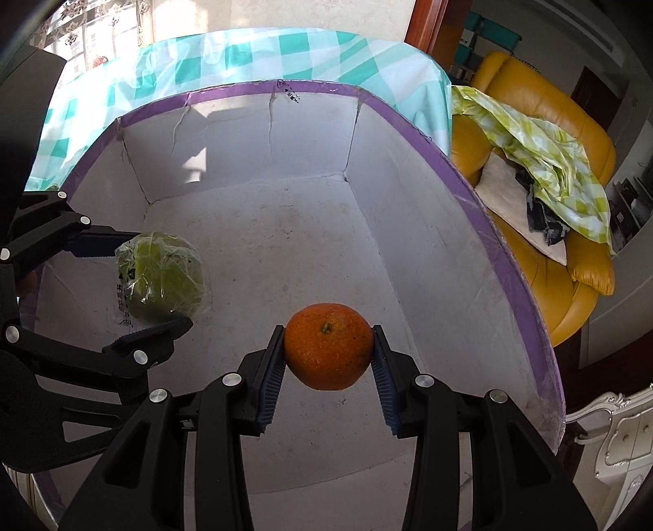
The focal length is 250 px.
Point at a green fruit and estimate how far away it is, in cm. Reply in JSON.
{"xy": [159, 268], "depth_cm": 11.1}
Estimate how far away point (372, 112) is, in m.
0.19
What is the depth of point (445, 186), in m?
0.14
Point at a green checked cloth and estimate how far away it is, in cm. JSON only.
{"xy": [393, 70], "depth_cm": 20.7}
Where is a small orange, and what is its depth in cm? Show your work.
Position in the image: (327, 338)
Edges: (284, 346), (373, 346)
Apparent span = 373 - 284 = 89 px
Physical span: about 3.7 cm
Depth = focal length * physical span / apparent span = 250 * 3.7 / 89 = 10.4 cm
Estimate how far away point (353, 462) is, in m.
0.14
